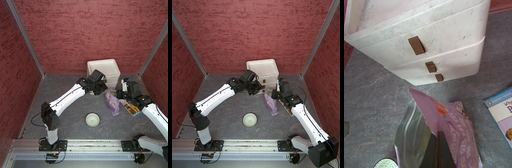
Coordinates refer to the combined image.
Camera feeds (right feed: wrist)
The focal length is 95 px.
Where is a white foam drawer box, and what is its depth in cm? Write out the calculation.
Pixel: (420, 37)
Endpoints: (347, 42), (483, 42)
Apparent size = 483 − 347 = 136 px
Real size ≈ 27.2 cm
Distance = focal length × real size ÷ apparent size = 95 × 27.2 ÷ 136 = 19.0 cm
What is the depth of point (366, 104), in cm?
45.2
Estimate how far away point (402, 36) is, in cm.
17.1
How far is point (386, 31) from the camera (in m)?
0.160
